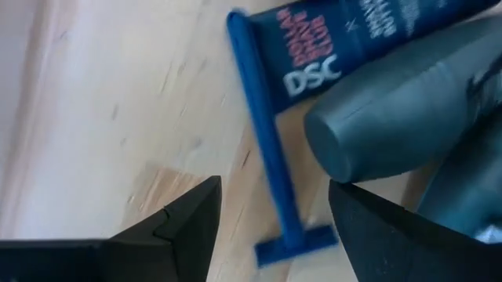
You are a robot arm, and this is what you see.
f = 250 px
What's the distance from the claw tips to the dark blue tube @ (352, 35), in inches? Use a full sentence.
The distance separating the dark blue tube @ (352, 35) from the fingertips is 2.7in.
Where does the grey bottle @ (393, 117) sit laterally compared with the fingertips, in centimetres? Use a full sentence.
The horizontal offset in the image from the tool tip to the grey bottle @ (393, 117) is 3.7cm to the right.
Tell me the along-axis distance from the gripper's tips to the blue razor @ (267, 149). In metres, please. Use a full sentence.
Moving straight along its axis, the tool tip reaches the level of the blue razor @ (267, 149) after 0.005m.
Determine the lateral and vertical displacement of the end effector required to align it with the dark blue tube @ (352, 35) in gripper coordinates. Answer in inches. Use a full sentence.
The sideways and vertical offset from the gripper's axis to the dark blue tube @ (352, 35) is 1.2in to the right and 2.4in up.
